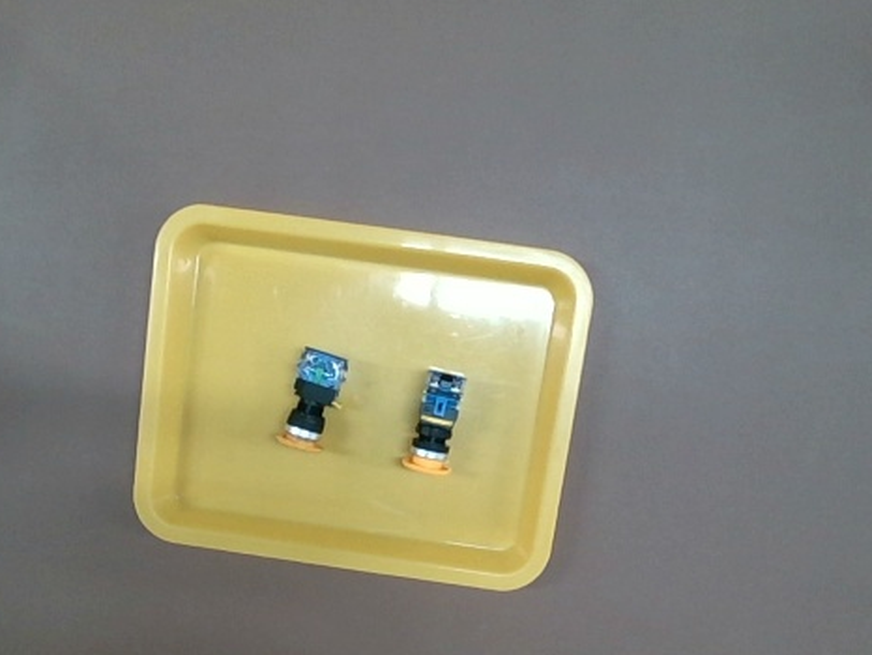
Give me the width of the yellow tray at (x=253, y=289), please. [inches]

roughly 13.0 inches

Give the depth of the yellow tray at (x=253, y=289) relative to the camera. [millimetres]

Approximately 576 millimetres.

